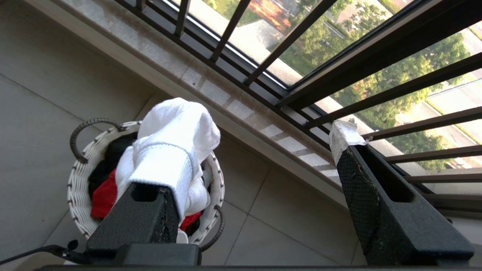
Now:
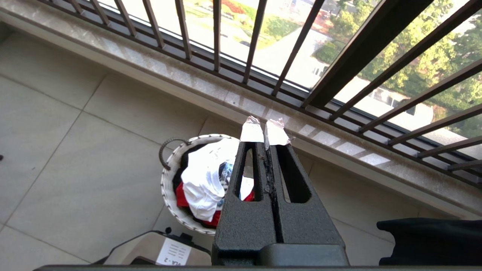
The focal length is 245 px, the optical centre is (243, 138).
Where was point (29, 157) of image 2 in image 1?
out of view
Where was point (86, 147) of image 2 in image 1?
out of view
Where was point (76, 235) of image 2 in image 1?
out of view
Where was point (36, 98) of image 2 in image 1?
out of view
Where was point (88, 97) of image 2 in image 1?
out of view
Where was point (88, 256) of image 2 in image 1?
out of view
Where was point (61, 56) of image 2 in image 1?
out of view
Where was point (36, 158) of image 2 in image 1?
out of view
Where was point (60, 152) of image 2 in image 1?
out of view
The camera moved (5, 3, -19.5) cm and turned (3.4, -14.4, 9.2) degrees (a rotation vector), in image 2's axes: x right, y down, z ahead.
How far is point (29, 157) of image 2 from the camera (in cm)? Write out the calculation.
Same point in image 1: out of view, so can't triangulate
Depth: about 102.5 cm
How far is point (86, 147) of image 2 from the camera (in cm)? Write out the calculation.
Same point in image 1: out of view, so can't triangulate
Depth: about 103.4 cm
